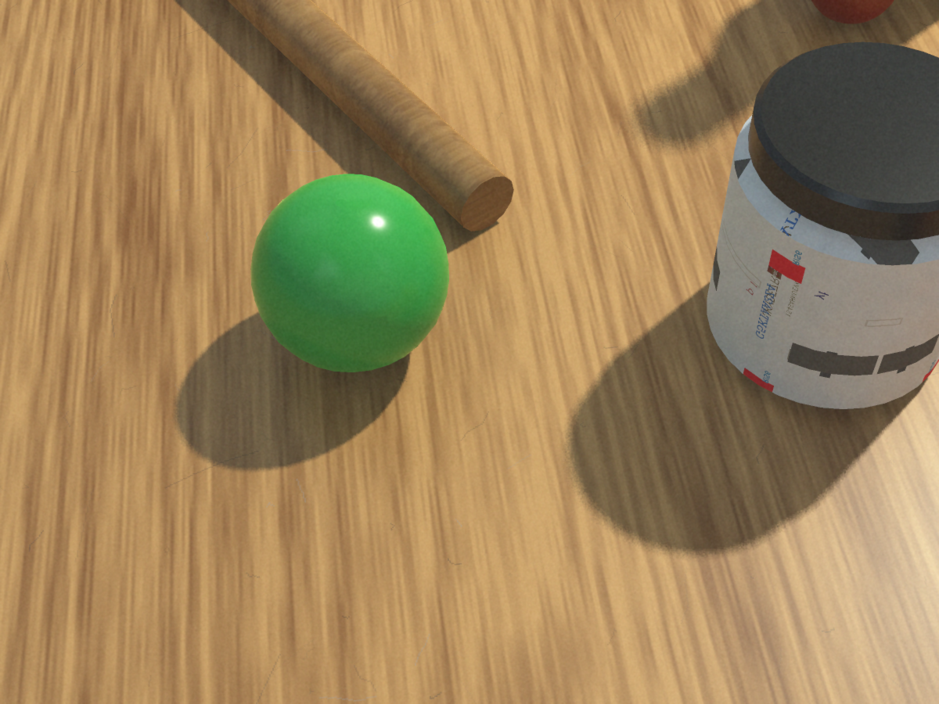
Q1. Could you estimate how far the ball @ x=350, y=273 is from the camera, in cm? Tell me briefly.
A1. I'd say 40.9 cm.

Q2. Guess how far pixel x=387, y=308 is from the lens. In cm, please. Tell me briefly.
A2. 41.5 cm.

Q3. Please tell me the depth of pixel x=426, y=175 as seen from the camera. In cm, please. Tell me briefly.
A3. The camera is 49.4 cm from pixel x=426, y=175.

Q4. Depth to the jar @ x=834, y=229, please. In cm, please. Tell me briefly.
A4. Roughly 38.1 cm.

Q5. Need depth of pixel x=278, y=334 from the camera. In cm, please. Tell me briefly.
A5. I'd say 42.9 cm.

Q6. Pixel x=717, y=183 nearer to the lens than pixel x=30, y=431?
A6. no

